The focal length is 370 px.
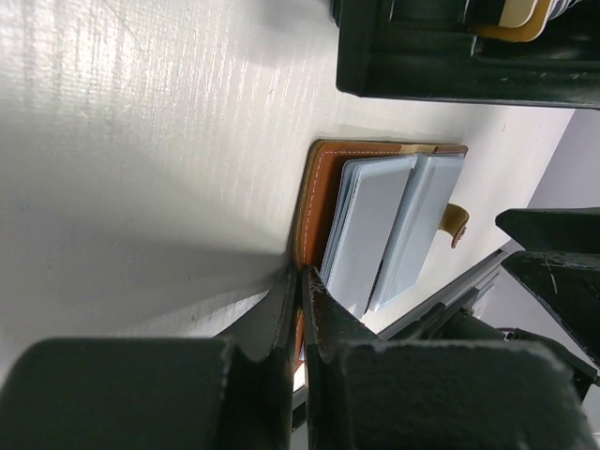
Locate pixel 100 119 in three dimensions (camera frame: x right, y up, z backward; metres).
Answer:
(-0.043, 0.024, -0.077)

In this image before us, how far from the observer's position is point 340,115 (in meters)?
0.138

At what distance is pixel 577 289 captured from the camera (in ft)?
0.583

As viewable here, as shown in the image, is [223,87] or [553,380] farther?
[223,87]

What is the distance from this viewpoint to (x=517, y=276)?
0.190 meters

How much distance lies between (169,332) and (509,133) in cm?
34.9

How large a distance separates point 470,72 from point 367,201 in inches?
2.89

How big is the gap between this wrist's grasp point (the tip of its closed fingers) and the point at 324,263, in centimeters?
1.5

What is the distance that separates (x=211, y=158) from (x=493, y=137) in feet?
0.922

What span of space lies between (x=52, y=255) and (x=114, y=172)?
0.075 feet

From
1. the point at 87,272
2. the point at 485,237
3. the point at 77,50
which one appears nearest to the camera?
the point at 77,50

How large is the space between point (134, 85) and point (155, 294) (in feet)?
0.192

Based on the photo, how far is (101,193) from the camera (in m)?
0.084

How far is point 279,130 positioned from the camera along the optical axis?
0.386ft

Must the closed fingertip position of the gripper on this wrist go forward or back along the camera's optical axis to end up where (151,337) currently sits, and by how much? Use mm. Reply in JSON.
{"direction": "back", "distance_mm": 36}

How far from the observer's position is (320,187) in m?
0.139

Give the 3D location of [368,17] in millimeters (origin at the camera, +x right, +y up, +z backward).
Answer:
(15, 46, -79)

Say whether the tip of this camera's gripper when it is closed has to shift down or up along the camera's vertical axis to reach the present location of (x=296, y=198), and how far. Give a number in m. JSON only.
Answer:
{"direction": "up", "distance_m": 0.029}

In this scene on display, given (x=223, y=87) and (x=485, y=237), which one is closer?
(x=223, y=87)

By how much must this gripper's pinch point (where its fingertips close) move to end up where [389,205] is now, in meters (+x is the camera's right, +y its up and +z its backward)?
(0.043, 0.029, -0.024)

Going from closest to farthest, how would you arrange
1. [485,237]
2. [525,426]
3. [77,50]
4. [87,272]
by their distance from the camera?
[525,426]
[77,50]
[87,272]
[485,237]

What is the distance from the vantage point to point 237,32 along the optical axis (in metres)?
0.092

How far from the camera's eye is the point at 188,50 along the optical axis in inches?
3.32

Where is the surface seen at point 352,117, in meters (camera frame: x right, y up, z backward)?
(0.020, 0.044, -0.144)

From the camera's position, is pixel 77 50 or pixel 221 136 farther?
pixel 221 136

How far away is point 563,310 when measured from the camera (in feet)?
0.596

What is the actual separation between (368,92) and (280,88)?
34 millimetres
